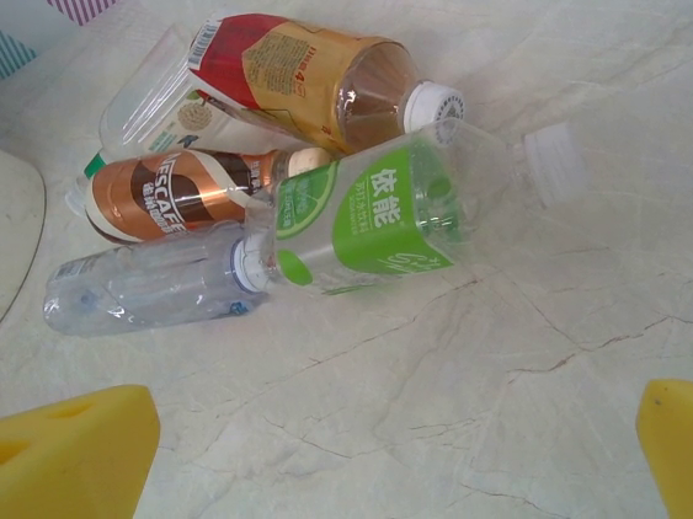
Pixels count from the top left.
Q: Suppose a caption reads 'the green-labelled bottle at column 369, row 218 appears on the right side of the brown-labelled bottle at column 185, row 193'. Is the caption in error?
A. yes B. no
A: B. no
Q: If the green-labelled bottle at column 369, row 218 were packed so it is in the same image column as the brown-labelled bottle at column 185, row 193, would that mean pushing it right?
A. yes B. no
A: B. no
Q: If the gripper must move toward the red-and-gold-labelled bottle at column 308, row 70, should it shift right or left in this view?
A. right B. left
A: B. left
